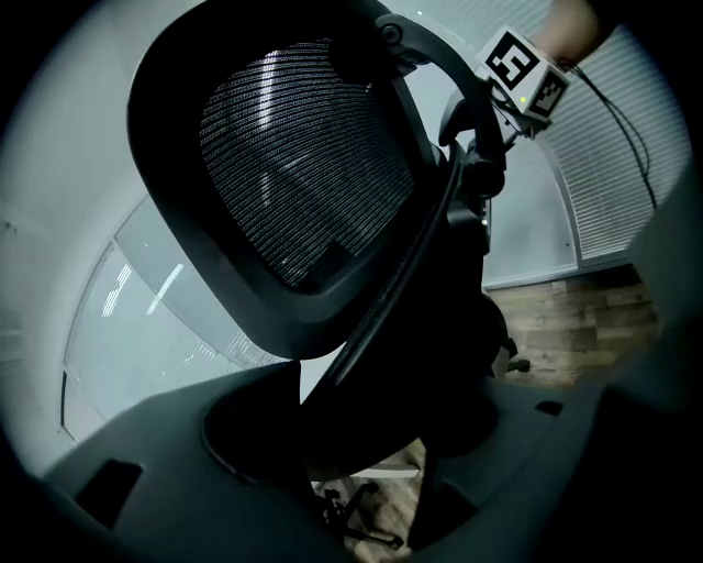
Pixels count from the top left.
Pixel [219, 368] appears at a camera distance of 31 inches.
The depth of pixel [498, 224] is 25 inches.
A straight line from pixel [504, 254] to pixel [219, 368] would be 70 inches long.
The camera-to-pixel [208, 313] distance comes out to 32 inches.
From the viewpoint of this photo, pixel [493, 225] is 26 inches away.
